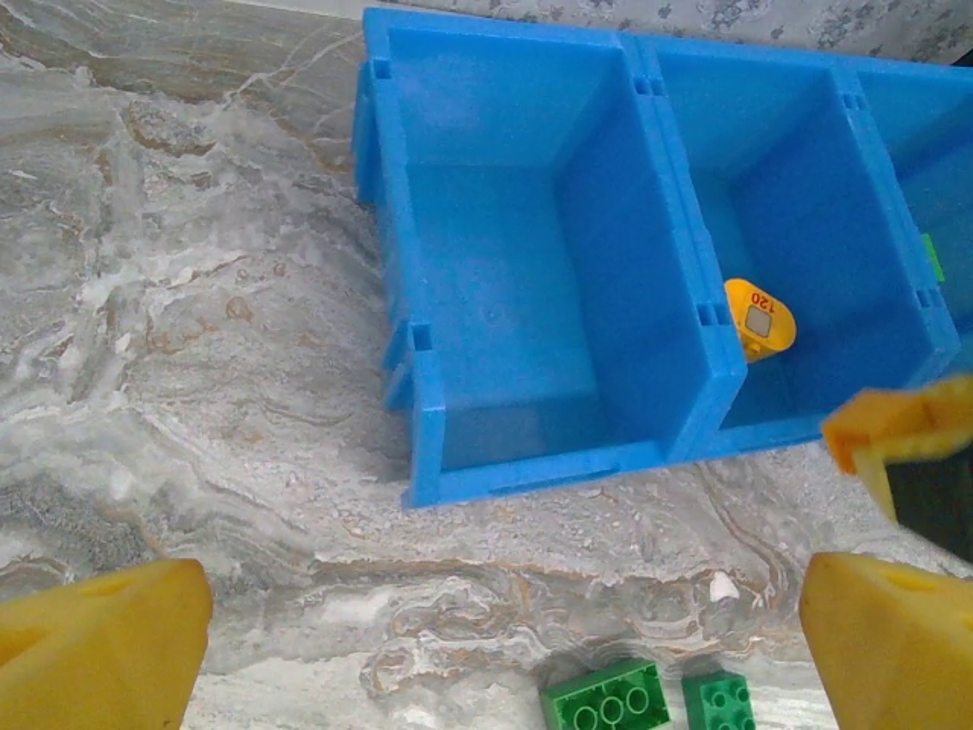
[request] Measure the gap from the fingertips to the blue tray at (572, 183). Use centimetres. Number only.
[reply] 35.7
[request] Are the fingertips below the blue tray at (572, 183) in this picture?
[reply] yes
